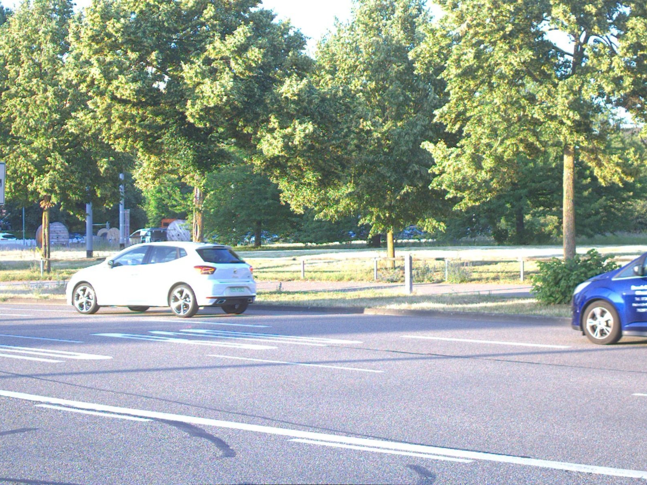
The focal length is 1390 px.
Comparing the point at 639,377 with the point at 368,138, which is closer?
the point at 639,377

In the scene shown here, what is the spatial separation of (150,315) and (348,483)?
1843cm

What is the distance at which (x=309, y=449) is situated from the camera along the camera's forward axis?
9920 mm

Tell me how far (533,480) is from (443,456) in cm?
102

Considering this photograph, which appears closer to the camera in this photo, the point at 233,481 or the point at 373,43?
the point at 233,481

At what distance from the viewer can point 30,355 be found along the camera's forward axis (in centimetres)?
1738

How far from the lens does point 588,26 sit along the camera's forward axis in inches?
982

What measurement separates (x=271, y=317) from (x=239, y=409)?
44.5ft

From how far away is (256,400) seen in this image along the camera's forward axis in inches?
500

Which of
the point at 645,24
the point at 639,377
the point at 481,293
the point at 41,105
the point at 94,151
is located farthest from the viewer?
the point at 94,151

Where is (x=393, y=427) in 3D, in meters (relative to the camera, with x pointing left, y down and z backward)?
(-0.56, 1.46, -11.03)

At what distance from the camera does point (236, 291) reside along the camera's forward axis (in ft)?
83.7

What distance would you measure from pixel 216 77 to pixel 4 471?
76.5 ft

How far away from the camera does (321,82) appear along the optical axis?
3333cm

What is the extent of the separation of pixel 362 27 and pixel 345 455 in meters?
31.1

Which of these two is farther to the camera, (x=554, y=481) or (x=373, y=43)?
(x=373, y=43)

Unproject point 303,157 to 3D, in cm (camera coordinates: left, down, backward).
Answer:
(49, -211, -3460)

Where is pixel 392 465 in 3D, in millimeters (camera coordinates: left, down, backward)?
(-457, 1472, -9202)

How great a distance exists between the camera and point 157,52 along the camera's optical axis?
31.9m

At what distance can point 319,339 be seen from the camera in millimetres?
20419

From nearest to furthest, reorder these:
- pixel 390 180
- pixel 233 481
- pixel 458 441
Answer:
1. pixel 233 481
2. pixel 458 441
3. pixel 390 180

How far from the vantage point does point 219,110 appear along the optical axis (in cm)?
3179

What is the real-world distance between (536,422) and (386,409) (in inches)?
55.9
